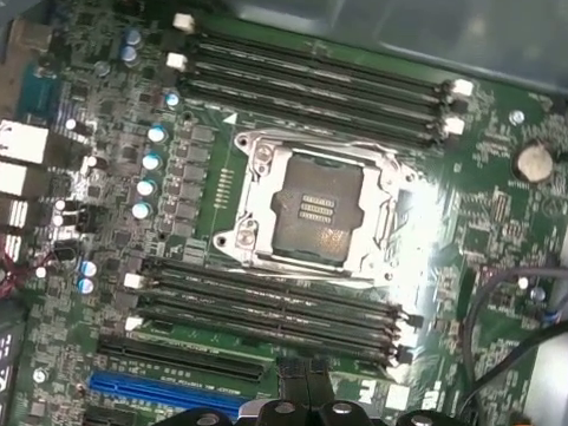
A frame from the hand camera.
From where this photo was taken, how far away is the motherboard at column 475, row 230?
[A] 561 millimeters [B] 121 millimeters [C] 261 millimeters
-> C
What's the camera depth reading for the surface at column 237, row 255?
[A] 254 millimeters [B] 459 millimeters
-> A
what is distance of the processor socket at column 309, row 209 to the camera
[A] 255 millimeters [B] 140 millimeters
-> A
Give the depth of the surface at column 444, row 43 relative to the camera.
[A] 504 millimeters [B] 1075 millimeters [C] 236 millimeters
-> C
farther from camera: the surface at column 181, row 128 than the surface at column 515, row 32?
[A] Yes [B] No
-> A
Estimate the distance from the camera to the surface at column 364, row 297.
[A] 148 millimeters [B] 85 millimeters [C] 257 millimeters [D] 49 millimeters
-> C
how far away is the surface at column 480, row 316 from the camera in this shot
[A] 260 millimeters [B] 131 millimeters
-> A
